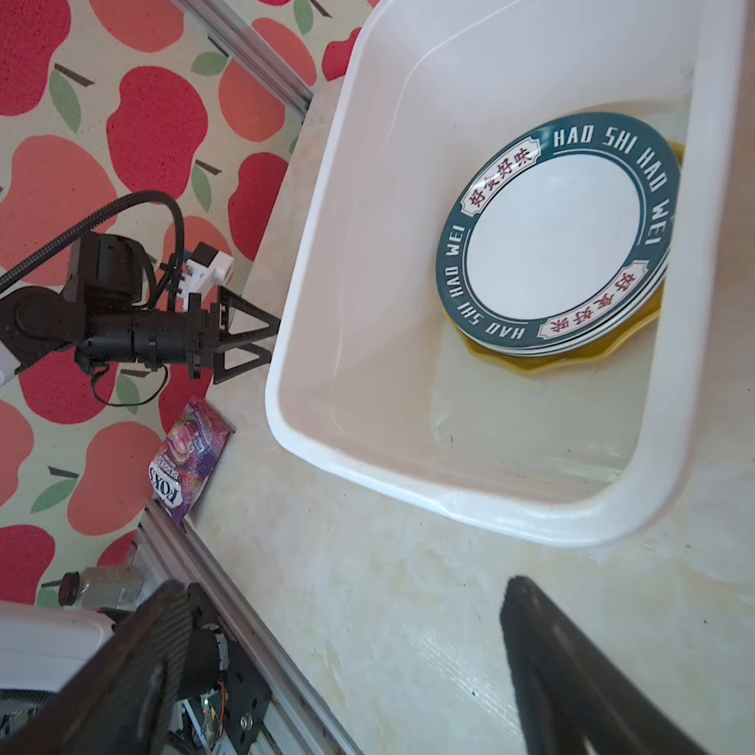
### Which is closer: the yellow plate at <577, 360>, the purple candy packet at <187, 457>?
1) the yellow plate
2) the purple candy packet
1

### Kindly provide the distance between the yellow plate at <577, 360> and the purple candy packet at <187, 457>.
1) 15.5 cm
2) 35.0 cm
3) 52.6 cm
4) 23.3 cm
3

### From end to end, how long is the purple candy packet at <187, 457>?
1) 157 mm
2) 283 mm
1

